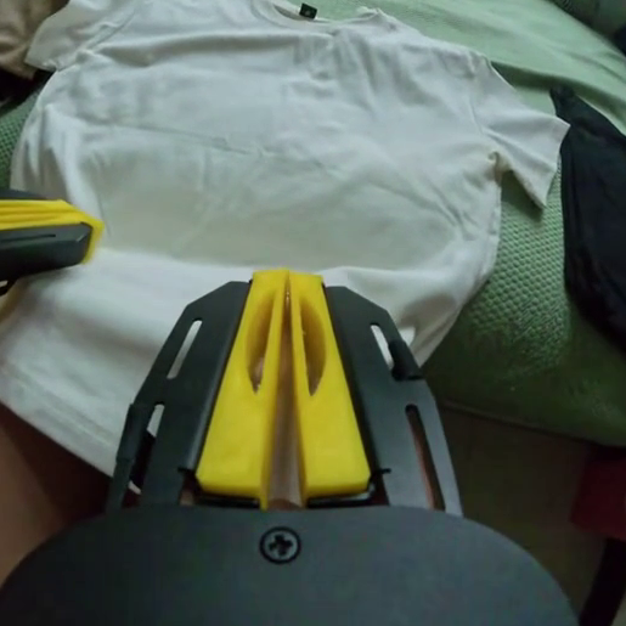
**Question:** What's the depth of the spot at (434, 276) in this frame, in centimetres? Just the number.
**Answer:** 26.8

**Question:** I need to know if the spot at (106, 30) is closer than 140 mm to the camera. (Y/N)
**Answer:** N

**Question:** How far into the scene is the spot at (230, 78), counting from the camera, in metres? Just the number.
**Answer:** 0.315

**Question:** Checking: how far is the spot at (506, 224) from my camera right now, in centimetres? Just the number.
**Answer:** 30.8

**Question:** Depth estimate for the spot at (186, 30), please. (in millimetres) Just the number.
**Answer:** 327

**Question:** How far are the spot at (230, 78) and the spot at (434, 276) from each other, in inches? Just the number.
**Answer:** 11.9

